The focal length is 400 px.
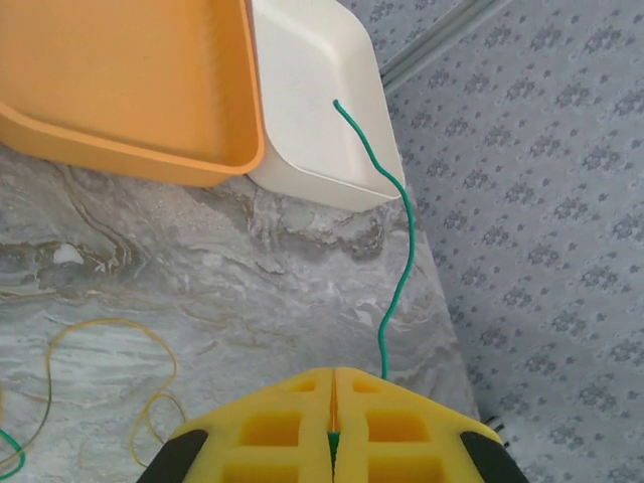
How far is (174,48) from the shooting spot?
47.4cm

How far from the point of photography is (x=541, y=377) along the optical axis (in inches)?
25.95

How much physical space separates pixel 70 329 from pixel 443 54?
802mm

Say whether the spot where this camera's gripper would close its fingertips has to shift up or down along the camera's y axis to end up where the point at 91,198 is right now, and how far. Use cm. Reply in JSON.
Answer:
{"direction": "up", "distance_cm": 7.4}

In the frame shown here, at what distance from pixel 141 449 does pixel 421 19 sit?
2.677ft

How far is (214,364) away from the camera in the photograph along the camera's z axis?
1.251 ft

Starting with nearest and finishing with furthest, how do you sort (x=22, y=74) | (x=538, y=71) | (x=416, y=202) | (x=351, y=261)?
1. (x=22, y=74)
2. (x=351, y=261)
3. (x=538, y=71)
4. (x=416, y=202)

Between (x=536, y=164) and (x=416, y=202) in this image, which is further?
(x=416, y=202)

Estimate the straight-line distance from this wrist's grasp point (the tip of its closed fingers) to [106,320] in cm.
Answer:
30.4

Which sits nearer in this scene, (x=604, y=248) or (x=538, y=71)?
(x=604, y=248)

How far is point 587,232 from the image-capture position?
24.41 inches

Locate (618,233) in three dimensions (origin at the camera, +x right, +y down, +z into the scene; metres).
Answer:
(0.441, -0.012, 0.591)

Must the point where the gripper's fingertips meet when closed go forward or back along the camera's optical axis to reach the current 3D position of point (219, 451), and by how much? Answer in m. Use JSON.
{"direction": "back", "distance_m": 0.035}

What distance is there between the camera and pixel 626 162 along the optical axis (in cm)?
58.6

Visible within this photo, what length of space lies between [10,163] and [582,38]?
786 mm

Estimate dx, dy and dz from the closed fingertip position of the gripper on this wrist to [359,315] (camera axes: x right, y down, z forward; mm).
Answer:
(44, 66, 452)

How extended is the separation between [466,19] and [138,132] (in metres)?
0.66

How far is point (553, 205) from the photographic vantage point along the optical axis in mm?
655

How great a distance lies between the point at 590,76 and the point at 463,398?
557mm

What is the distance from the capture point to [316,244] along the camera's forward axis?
53.6 cm

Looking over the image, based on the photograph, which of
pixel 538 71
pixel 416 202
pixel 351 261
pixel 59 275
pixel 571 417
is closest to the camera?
pixel 59 275

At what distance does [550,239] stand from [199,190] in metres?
0.56

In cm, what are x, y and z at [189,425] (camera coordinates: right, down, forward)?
(-2.3, 3.0, 6.5)

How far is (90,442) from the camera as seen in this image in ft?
0.97

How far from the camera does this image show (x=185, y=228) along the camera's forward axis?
411mm

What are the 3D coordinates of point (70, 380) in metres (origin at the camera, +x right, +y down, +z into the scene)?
(-0.197, 0.106, 0.300)

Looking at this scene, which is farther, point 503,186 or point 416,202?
point 416,202
